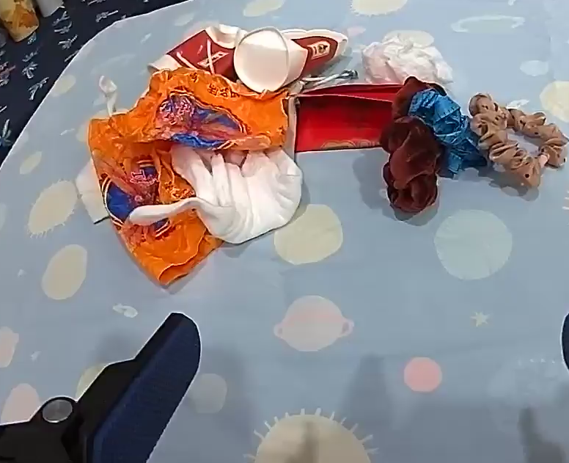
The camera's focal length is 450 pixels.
[request] Camera-wise, the limp orange wrapper seen at (x=169, y=136) or pixel (x=430, y=121), which is closer?
[reply] pixel (x=430, y=121)
[request] How far does the scrunchies seen at (x=448, y=143) lie from the point of view of this shot, in millimeters? No need to be exact.
[reply] 258
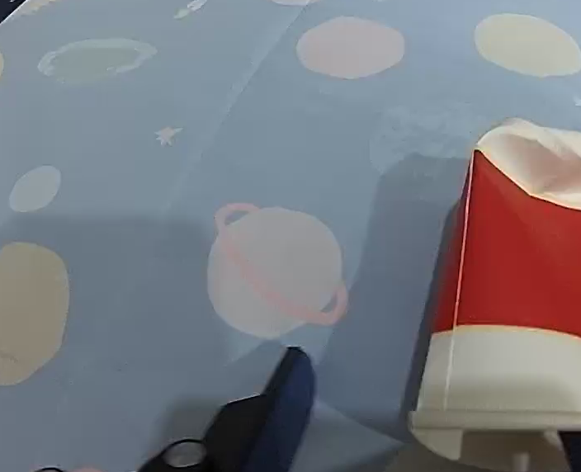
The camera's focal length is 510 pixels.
[request] Camera-wise, pixel (x=139, y=307) or pixel (x=441, y=23), which is closer?
[reply] pixel (x=139, y=307)
[request] How far does pixel (x=188, y=100) lie from the point of view of this shot, in millimeters? No need to be exact.
[reply] 198
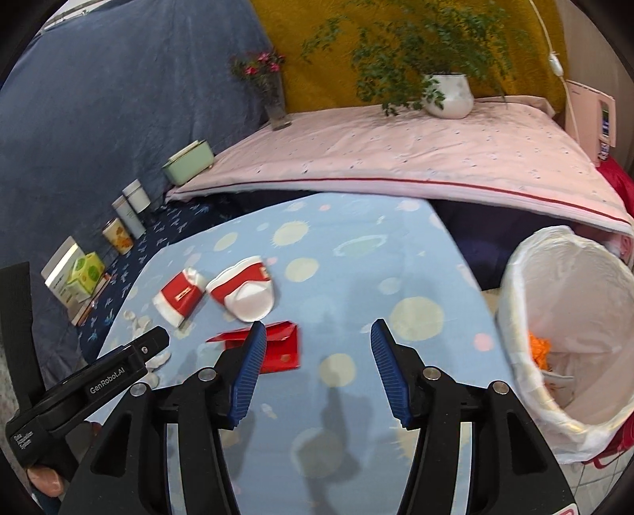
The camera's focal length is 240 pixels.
[request] Camera-wise, the cups seen at (x=180, y=297) or the red packet seen at (x=277, y=349), which is closer?
[reply] red packet
[request] How far does the flower vase seen at (x=274, y=103) lie from the point of view of this shot, in millimeters? No need to be exact.
[reply] 926
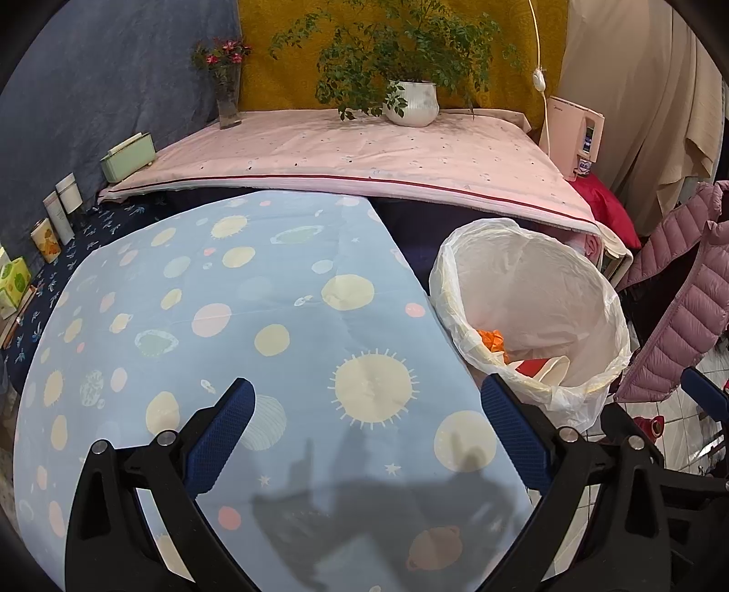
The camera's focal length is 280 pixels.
[request] Camera-wise, pixel (x=445, y=160) or the blue tabletop seen at (x=274, y=296), which is closer?
[reply] blue tabletop seen at (x=274, y=296)
[request] How far does pixel (x=432, y=284) lie from the point of view of this shot, in millimeters? No need to be exact.
[reply] 283
